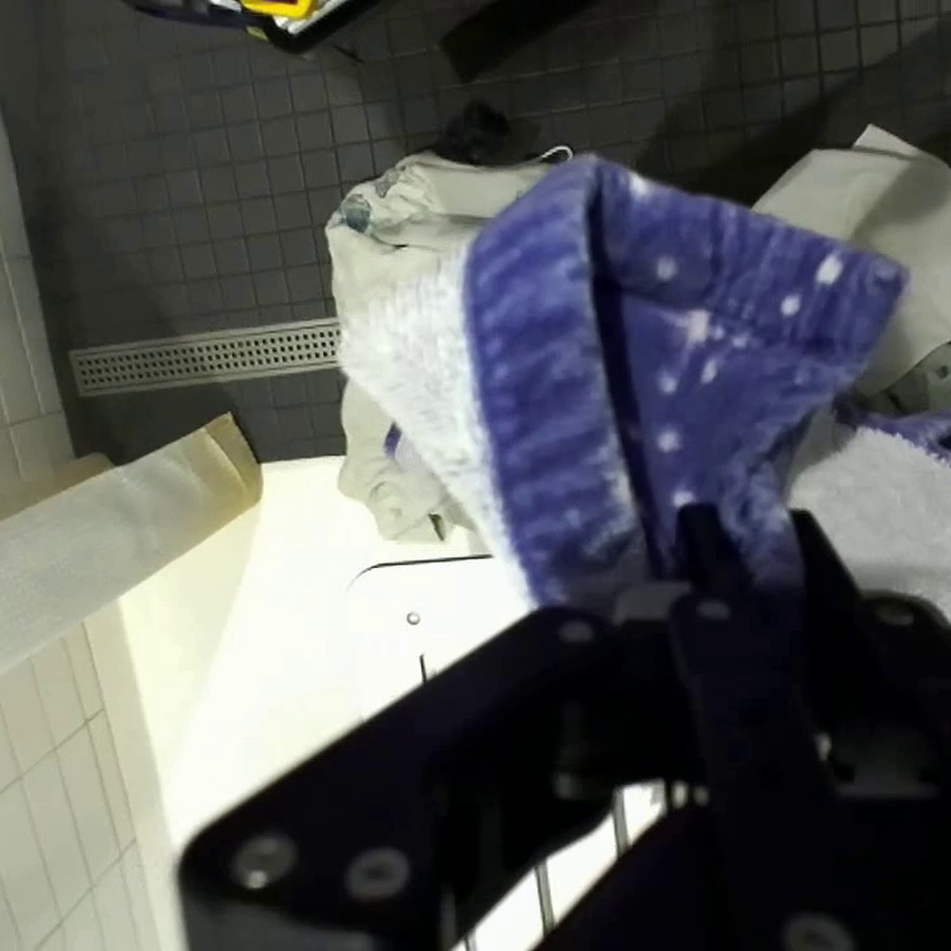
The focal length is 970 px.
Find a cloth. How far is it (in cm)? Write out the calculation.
Location: (876, 196)
Edges: (813, 152), (949, 340)
Size in the image = sqrt((949 - 813)^2 + (340 - 152)^2) = 232 px
True size: about 30.3 cm
Depth = focal length * true size / size in the image = 970 * 30.3 / 232 = 126.7 cm
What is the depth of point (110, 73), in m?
1.350
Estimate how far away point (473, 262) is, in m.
0.164
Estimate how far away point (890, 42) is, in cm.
126.5
